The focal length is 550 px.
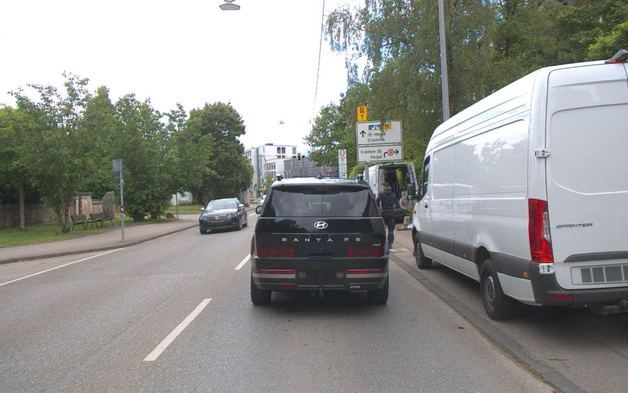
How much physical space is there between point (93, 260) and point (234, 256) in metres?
4.46

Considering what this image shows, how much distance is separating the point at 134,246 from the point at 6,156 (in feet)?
35.5

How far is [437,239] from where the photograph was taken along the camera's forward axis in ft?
30.0

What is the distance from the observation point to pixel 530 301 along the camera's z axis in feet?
18.7

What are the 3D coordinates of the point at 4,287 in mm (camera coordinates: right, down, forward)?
(-6029, 1681, 10755)

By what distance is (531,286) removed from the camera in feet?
17.6

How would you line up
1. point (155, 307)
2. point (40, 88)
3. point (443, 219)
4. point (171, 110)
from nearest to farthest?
point (155, 307) → point (443, 219) → point (40, 88) → point (171, 110)

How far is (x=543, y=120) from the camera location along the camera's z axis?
512 centimetres

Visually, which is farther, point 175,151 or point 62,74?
point 175,151

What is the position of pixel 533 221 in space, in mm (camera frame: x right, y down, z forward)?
(2105, 227, 5191)

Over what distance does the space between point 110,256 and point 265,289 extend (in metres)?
10.3

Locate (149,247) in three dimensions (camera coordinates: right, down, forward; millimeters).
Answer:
(-5484, 1633, 18284)

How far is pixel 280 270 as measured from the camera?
6.75 m

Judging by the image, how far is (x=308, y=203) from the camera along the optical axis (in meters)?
8.63

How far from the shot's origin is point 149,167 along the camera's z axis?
109 feet

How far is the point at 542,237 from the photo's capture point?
16.9 ft

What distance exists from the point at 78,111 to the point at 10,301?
15740mm

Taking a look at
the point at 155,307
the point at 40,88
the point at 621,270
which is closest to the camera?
the point at 621,270

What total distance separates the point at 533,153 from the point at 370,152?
745 inches

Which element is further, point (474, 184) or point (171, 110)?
point (171, 110)

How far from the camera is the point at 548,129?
5071 mm

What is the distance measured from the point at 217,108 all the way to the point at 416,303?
183 ft

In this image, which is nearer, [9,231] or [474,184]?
[474,184]
